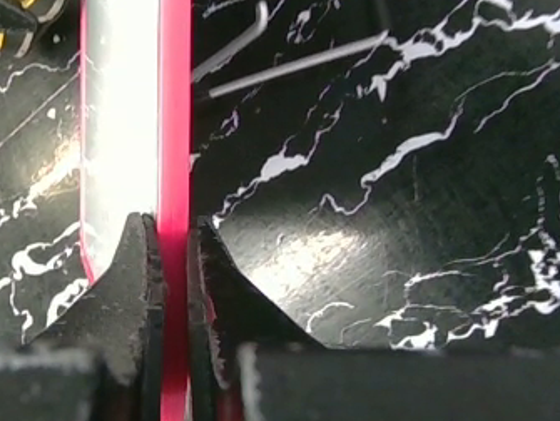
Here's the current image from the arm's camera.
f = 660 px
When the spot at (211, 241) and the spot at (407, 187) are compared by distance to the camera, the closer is the spot at (211, 241).
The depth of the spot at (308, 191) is 0.373 metres.
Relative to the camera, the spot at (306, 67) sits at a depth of 0.367 metres.
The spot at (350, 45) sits 0.360 metres from the camera.
